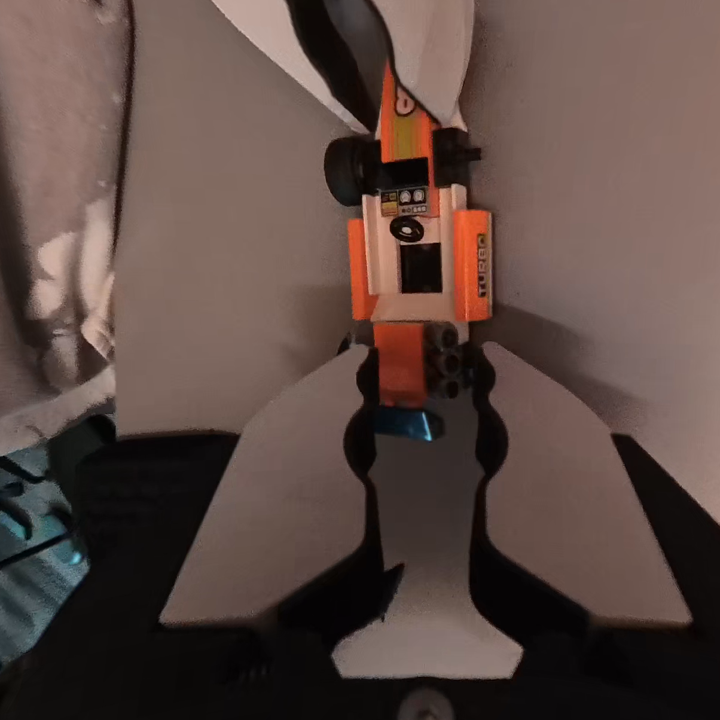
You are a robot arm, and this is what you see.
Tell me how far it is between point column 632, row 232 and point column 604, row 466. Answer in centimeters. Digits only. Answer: 8.0
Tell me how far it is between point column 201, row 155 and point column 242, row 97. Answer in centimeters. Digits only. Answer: 3.2
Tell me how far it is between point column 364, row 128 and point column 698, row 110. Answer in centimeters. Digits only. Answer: 9.5
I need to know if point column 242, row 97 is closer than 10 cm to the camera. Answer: no
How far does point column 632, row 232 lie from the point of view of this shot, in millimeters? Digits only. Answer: 128
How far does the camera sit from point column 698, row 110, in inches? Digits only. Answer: 4.5
